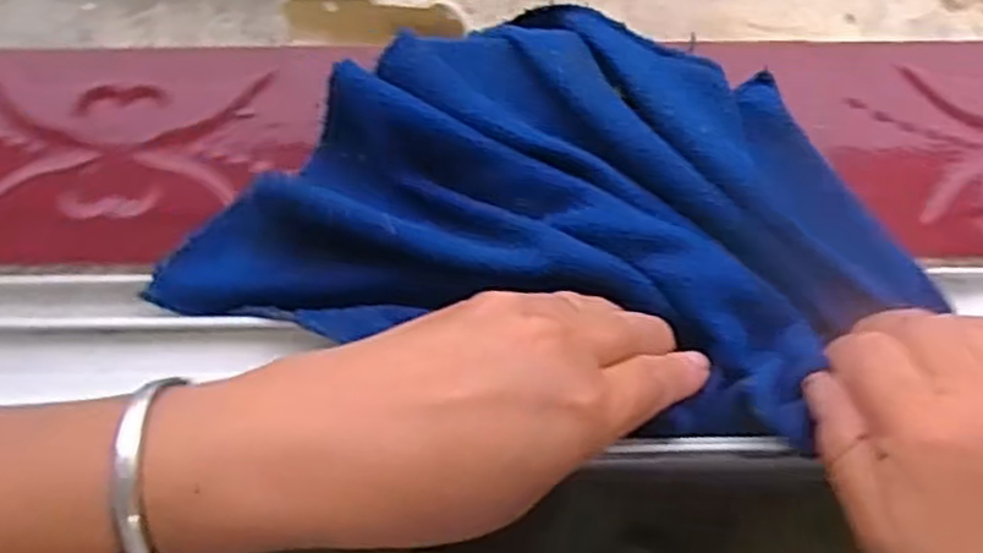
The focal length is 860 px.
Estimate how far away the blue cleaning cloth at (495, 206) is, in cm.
34.1
